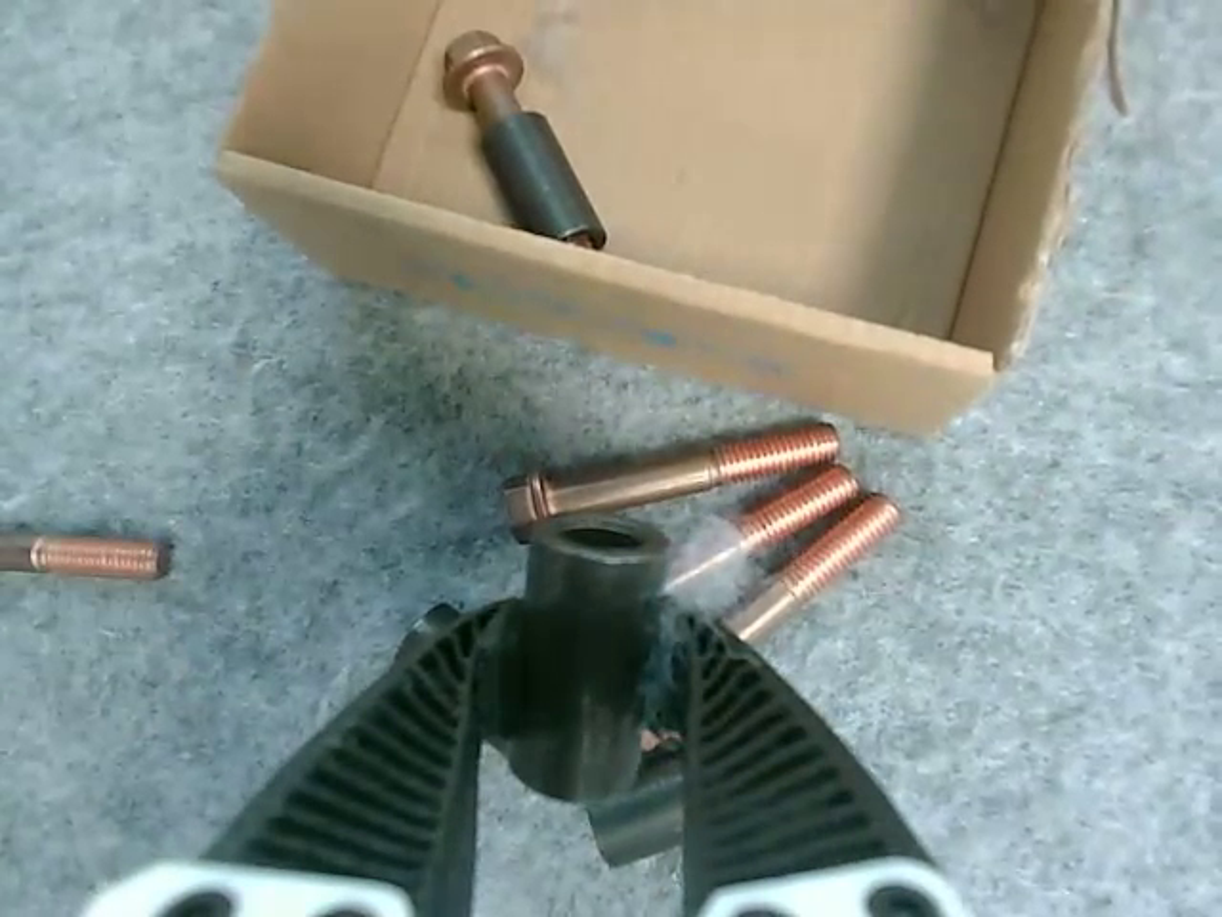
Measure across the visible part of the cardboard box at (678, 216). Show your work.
Real size ≈ 15.3 cm
Edge pixels: (264, 216), (1058, 216)
Apparent size = 1058 − 264 = 794 px
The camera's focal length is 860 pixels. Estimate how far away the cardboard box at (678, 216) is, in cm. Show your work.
Depth = focal length × real size ÷ apparent size = 860 × 15.3 ÷ 794 = 16.6 cm
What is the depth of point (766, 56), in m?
0.21
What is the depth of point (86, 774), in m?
0.20
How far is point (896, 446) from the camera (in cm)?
19.3
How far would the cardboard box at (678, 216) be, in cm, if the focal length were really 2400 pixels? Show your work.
Depth = focal length × real size ÷ apparent size = 2400 × 15.3 ÷ 794 = 46.2 cm
